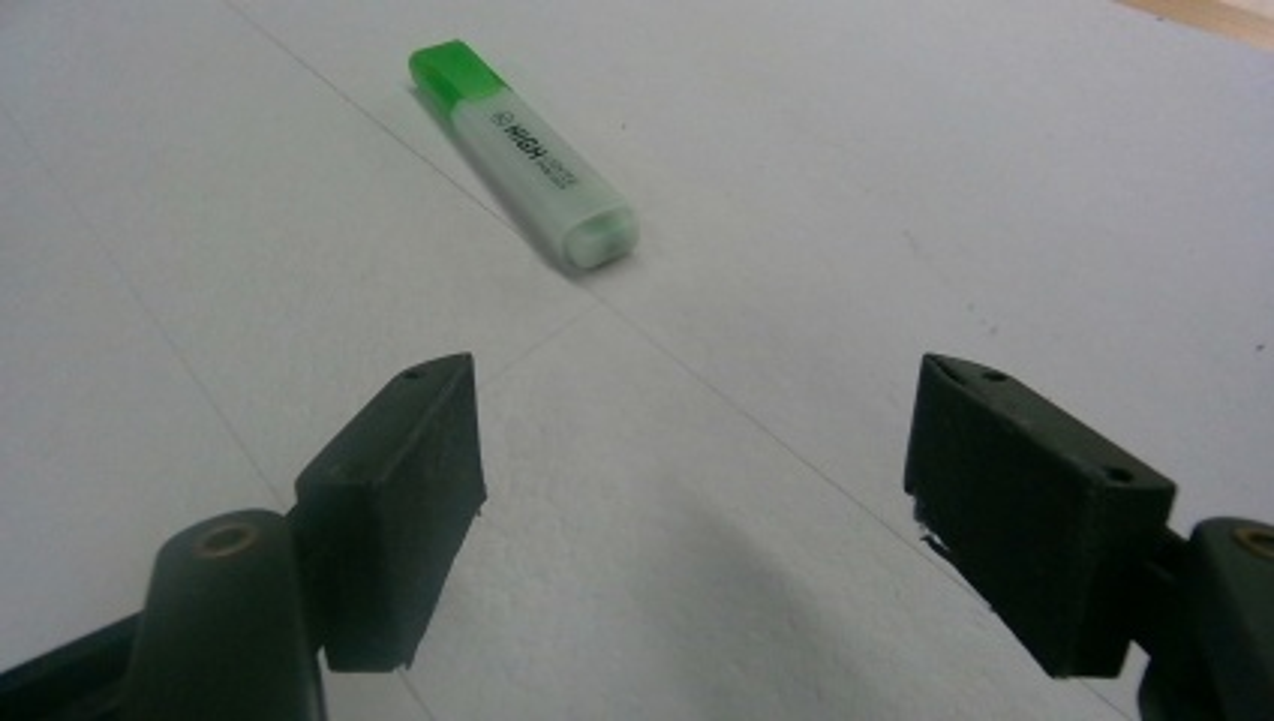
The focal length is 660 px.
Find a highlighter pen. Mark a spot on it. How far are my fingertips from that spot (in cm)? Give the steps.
Where the fingertips would meet: at (687, 398), depth ≈ 11.2 cm
Highlighter pen: at (560, 199), depth ≈ 18.7 cm
Forward = object depth - fingertip depth = 18.7 - 11.2 = 7.5 cm
Right of the fingertips ≈ -3.0 cm
Down from the fingertips ≈ -5.2 cm
Distance = sqrt(forward^2 + right^2 + down^2) = sqrt(7.5^2 + (-3.0)^2 + (-5.2)^2) = 9.6 cm
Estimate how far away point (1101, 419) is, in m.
0.167
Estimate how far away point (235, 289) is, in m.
0.184
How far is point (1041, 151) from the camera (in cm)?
23.2
